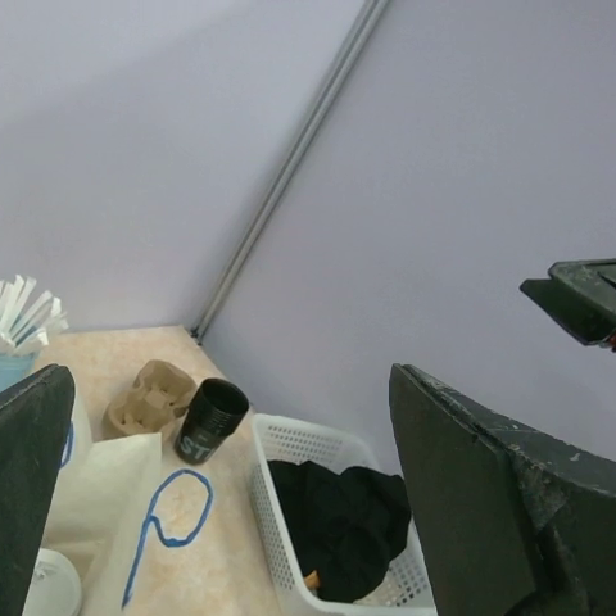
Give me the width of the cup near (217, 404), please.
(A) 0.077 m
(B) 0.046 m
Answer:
A
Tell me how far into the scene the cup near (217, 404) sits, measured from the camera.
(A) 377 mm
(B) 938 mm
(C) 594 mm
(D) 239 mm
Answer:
B
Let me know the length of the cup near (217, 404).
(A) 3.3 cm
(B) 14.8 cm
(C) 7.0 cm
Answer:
B
